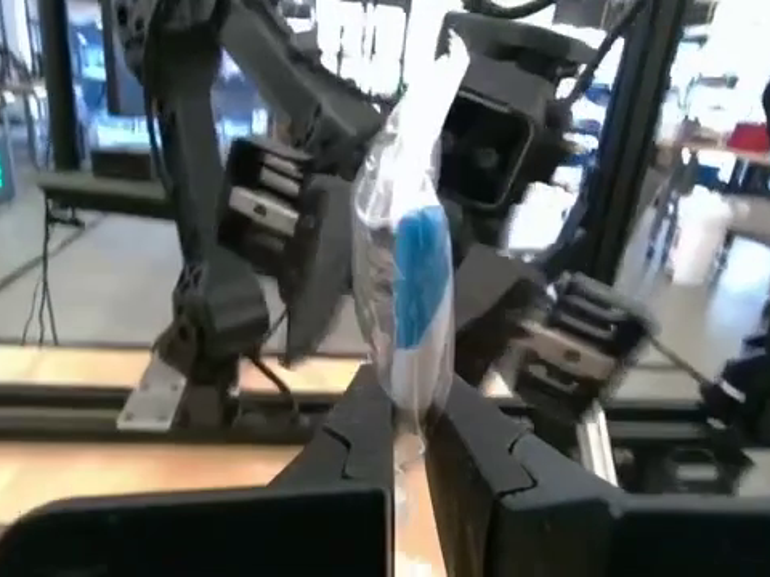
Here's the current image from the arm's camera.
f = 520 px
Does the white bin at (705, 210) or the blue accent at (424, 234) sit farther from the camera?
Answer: The white bin
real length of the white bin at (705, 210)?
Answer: 0.66 m
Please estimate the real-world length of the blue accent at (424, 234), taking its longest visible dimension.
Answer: 0.02 m
